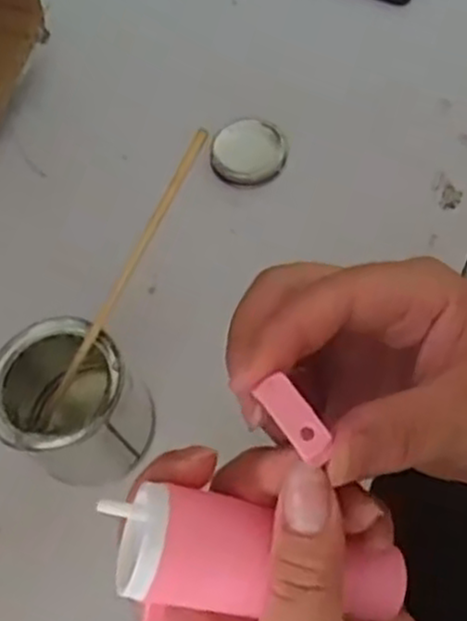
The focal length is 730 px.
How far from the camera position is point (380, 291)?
0.221 meters

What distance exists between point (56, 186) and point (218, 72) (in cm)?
15.2

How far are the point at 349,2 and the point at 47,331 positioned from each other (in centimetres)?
27.8

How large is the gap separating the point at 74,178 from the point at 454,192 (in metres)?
0.206

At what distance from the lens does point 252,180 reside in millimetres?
379

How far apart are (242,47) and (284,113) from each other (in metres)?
0.054

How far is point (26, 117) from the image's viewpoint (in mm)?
413

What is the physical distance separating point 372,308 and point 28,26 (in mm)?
291

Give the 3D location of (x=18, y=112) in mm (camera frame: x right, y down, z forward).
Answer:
(-122, -114, 414)

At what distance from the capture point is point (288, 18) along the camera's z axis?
0.444 m

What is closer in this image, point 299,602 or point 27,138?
point 299,602

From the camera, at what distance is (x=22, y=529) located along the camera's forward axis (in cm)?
32.7

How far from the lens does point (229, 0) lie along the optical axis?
0.447m

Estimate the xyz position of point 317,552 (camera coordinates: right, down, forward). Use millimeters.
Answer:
(22, 61, 196)

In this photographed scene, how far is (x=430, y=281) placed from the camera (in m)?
0.233

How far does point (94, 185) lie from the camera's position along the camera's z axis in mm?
402

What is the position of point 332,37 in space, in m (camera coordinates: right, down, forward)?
(0.063, -0.175, 0.441)

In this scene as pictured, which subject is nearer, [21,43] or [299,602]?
[299,602]

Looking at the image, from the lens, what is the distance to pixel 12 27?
0.405 m

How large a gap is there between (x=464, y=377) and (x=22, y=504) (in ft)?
0.653
